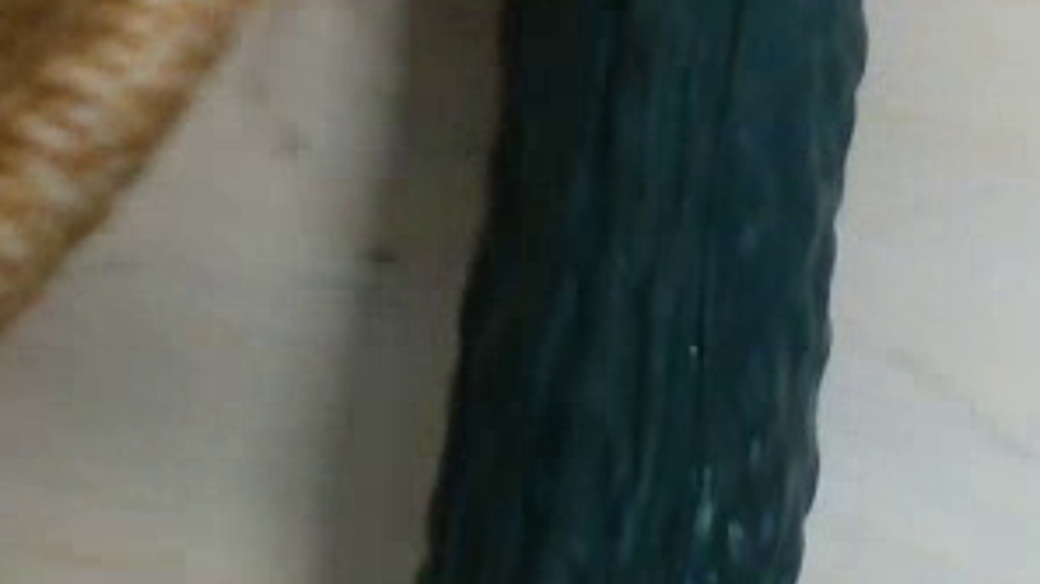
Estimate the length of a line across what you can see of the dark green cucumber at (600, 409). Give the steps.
Physical span: about 3.2 cm
Opposite edges: (452, 391), (817, 436)
Span in pixels = sqrt((817 - 452)^2 + (436 - 391)^2) = 368 px
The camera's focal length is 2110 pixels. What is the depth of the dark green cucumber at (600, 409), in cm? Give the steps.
Distance from the camera = focal length * physical span / span in pixels = 2110 * 3.2 / 368 = 18.3 cm
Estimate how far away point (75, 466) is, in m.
0.221
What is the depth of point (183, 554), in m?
0.221
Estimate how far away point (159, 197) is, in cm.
22.6
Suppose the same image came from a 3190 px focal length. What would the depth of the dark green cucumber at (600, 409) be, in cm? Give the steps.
Distance from the camera = focal length * physical span / span in pixels = 3190 * 3.2 / 368 = 27.7 cm
